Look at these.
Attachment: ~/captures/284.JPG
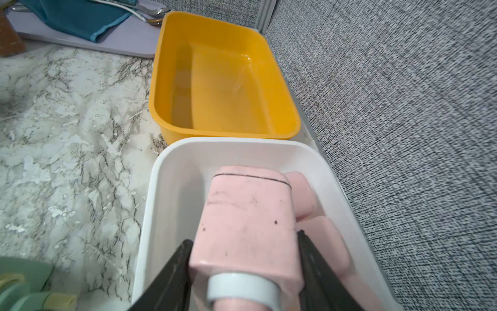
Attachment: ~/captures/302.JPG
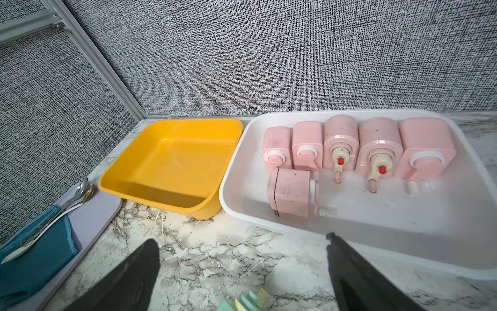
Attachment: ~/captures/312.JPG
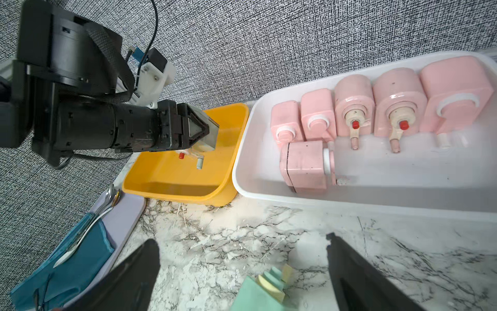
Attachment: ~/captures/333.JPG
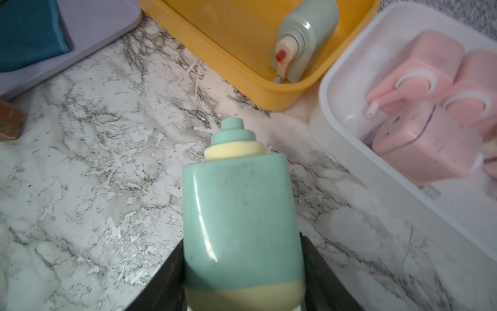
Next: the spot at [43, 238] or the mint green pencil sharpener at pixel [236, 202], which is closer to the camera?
The mint green pencil sharpener at pixel [236, 202]
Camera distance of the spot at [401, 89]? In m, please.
Approx. 0.215 metres
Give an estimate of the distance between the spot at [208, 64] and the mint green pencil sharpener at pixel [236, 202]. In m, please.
Approx. 0.248 metres
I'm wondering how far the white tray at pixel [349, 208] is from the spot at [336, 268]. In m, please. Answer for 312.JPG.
Approx. 0.149 metres
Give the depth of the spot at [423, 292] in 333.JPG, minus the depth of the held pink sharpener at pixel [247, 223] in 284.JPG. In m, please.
0.107 metres
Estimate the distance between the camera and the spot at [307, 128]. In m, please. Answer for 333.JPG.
Approx. 0.256 metres
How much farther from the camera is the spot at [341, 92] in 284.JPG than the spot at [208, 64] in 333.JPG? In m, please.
0.124 metres
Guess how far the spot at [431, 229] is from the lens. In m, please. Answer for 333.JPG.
Approx. 0.187 metres
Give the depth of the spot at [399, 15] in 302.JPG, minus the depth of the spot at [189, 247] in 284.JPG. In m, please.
0.240 metres
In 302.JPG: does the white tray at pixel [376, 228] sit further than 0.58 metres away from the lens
No
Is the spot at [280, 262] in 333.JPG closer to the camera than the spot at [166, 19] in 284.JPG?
Yes
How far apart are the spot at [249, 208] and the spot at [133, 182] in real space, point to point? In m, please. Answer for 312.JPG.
Approx. 0.367 metres
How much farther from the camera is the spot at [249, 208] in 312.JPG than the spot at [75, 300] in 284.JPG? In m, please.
0.174 metres
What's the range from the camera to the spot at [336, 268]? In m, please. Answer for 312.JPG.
Approx. 0.086 metres
